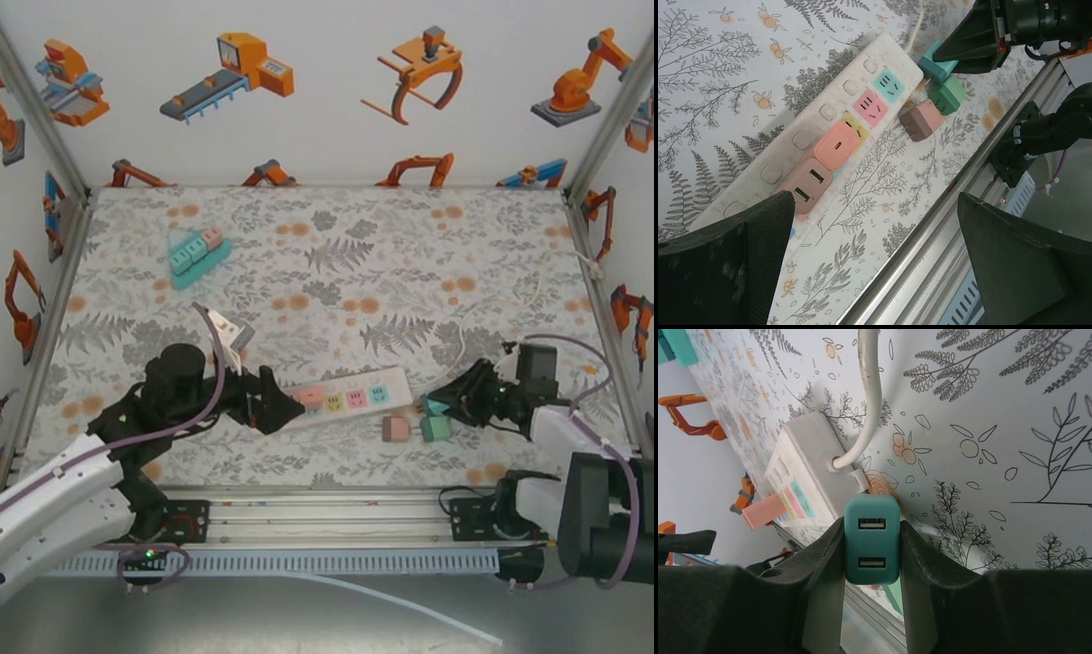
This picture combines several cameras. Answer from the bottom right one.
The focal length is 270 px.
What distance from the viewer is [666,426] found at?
0.727m

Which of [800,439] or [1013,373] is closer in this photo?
[1013,373]

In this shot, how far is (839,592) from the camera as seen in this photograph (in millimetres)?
95

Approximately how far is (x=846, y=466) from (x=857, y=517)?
0.066 m

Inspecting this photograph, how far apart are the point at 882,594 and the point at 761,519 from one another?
0.550ft

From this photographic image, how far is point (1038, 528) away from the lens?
93mm

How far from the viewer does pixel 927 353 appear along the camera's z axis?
0.313 feet

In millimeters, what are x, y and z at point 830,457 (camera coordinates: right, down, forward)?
(-30, -21, 172)

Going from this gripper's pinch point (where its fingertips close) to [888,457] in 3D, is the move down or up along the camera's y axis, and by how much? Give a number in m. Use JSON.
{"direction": "up", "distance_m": 0.037}

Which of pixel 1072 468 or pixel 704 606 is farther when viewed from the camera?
pixel 1072 468

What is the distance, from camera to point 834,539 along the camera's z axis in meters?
0.109

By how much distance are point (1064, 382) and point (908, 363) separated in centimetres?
5.6

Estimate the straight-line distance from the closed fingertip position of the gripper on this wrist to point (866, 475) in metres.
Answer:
0.041

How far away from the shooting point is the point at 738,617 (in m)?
0.034

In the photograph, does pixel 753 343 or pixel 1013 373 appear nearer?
pixel 1013 373

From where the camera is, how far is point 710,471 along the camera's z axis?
788 millimetres

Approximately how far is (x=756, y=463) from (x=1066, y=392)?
0.560 meters

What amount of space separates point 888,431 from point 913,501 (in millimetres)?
41

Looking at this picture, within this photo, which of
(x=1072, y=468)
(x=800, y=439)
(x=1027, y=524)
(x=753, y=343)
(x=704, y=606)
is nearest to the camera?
(x=704, y=606)

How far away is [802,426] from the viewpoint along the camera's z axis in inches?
6.70

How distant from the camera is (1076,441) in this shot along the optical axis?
71 millimetres

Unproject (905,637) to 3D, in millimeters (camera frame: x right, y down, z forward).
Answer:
(10, 51, 91)

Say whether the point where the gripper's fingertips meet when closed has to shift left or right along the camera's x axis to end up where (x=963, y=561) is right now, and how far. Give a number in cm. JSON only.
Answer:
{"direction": "right", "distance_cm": 4.7}

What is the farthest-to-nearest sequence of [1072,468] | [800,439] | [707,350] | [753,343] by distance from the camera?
[707,350] > [753,343] > [800,439] > [1072,468]

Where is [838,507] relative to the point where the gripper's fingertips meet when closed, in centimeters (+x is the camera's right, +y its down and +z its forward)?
(-2.3, -0.9, 2.4)

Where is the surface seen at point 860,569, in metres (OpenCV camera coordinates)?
(-0.007, 0.036, 0.121)

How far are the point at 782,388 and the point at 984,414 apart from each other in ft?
0.621
